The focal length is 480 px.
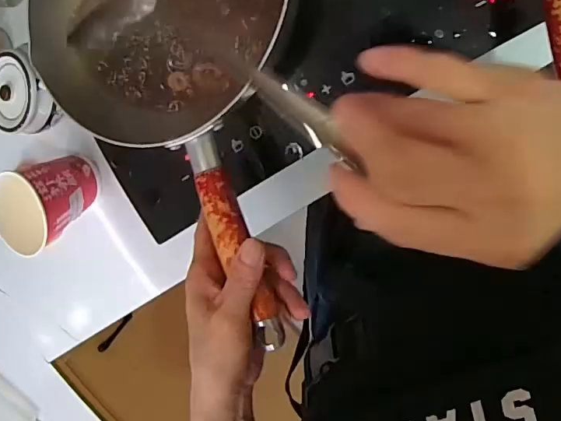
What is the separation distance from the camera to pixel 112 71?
393mm

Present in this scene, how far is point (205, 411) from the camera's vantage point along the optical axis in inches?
12.90

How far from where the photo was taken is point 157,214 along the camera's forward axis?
17.71 inches

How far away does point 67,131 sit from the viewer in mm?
513

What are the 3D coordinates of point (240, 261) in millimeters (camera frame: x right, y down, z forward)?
(-27, 33, 312)

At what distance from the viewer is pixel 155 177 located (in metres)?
0.436

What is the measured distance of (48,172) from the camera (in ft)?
1.511

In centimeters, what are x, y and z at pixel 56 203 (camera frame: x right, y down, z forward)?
(-23.4, 0.1, 45.2)

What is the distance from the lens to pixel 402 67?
17.7cm

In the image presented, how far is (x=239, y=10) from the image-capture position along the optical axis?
1.168 feet

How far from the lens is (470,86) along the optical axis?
0.525ft
